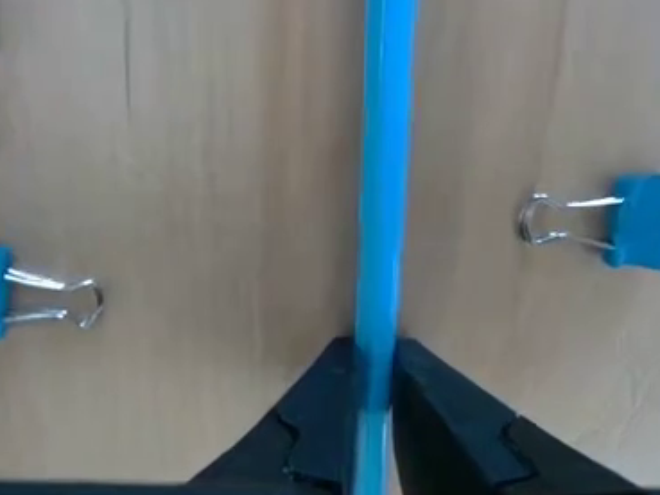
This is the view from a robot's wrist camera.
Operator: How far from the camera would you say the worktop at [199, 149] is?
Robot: 80 mm
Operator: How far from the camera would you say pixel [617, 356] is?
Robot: 97 mm
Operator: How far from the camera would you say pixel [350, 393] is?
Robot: 80 mm
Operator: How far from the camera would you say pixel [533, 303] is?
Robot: 92 mm
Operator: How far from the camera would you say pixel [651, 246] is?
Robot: 90 mm
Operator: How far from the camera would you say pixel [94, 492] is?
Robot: 35 mm
